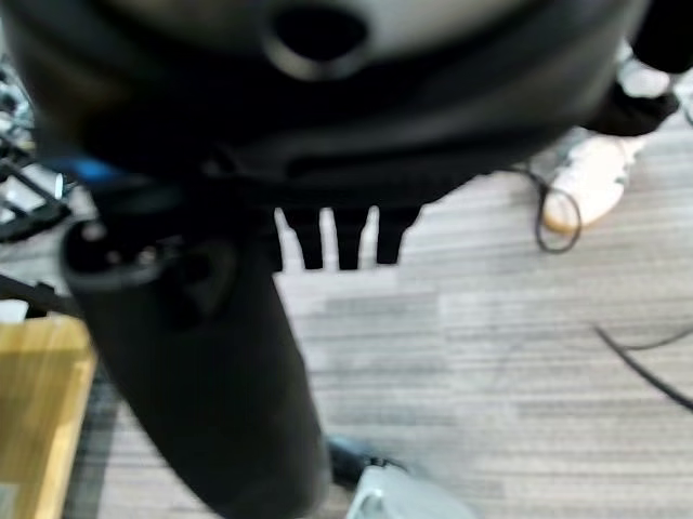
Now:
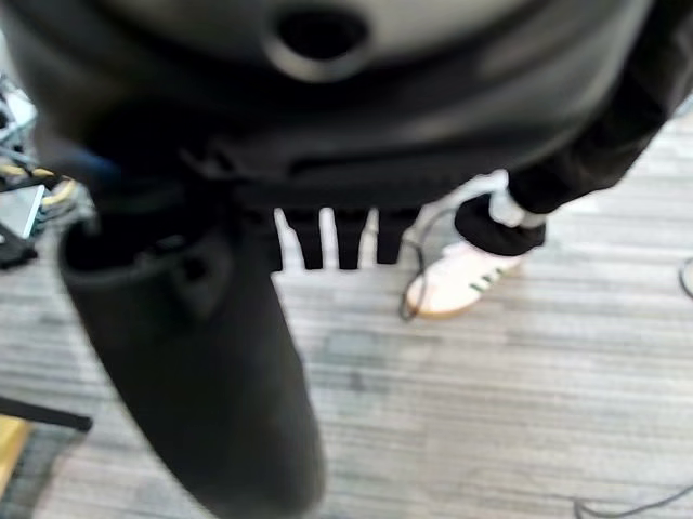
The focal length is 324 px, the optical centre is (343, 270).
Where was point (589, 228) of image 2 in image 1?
hidden
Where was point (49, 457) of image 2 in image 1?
hidden
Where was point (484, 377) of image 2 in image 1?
[488, 231]
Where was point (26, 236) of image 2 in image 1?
[59, 197]
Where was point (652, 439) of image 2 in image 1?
[658, 255]
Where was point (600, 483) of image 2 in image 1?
[606, 299]
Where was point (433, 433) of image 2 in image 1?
[444, 284]
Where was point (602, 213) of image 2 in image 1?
hidden
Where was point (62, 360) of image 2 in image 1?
hidden
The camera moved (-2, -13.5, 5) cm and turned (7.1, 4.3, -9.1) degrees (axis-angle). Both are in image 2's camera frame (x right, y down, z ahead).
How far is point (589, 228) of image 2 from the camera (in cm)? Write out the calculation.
Same point in image 1: hidden, so can't triangulate
Depth ~ 64.9 cm
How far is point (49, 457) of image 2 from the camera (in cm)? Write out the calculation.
Same point in image 1: hidden, so can't triangulate
Depth ~ 54.2 cm
